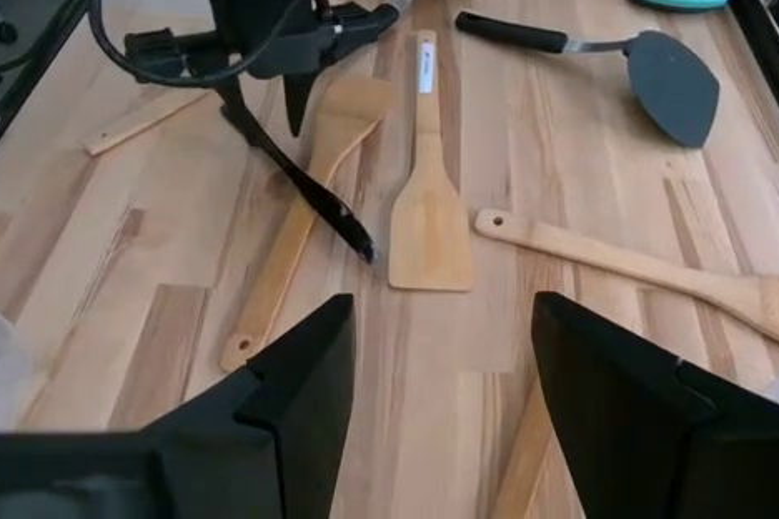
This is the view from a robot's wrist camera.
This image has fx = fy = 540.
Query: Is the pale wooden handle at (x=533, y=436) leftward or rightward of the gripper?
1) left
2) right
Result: 2)
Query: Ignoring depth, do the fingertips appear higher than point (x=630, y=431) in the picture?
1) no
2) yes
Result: 2)
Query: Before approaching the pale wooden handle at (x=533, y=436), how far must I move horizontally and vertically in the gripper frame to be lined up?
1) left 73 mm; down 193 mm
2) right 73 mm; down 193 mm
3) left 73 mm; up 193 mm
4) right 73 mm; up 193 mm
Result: 2)
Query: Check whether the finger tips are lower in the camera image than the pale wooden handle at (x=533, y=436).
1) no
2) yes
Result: 1)
